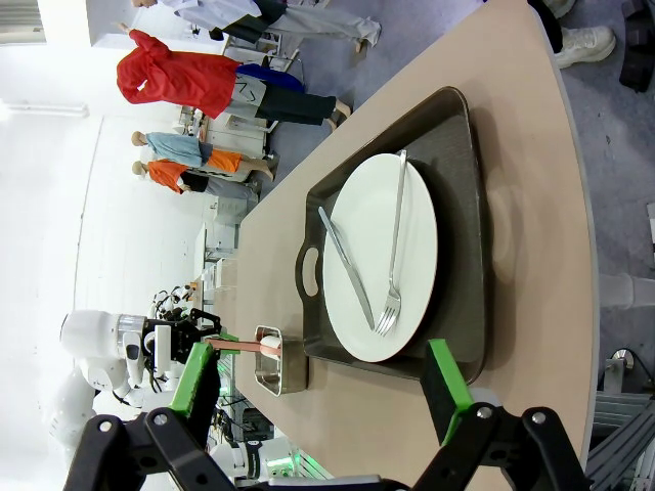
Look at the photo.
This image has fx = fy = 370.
hey which is further back, the spot at pixel (256,269) or the spot at pixel (351,206)
The spot at pixel (256,269)
In this image, which is closer: the spot at pixel (308,206) or the spot at pixel (118,15)?
The spot at pixel (308,206)
what is distance of the spot at pixel (375,41) to the camera
2.236 metres
What's the camera's distance to the spot at pixel (271,344)?
0.686 metres
Give me the range from the camera to the spot at pixel (267,433).
2.167 metres
Please estimate how far the spot at pixel (118,15) lies from the spot at pixel (308,206).
3.375 metres
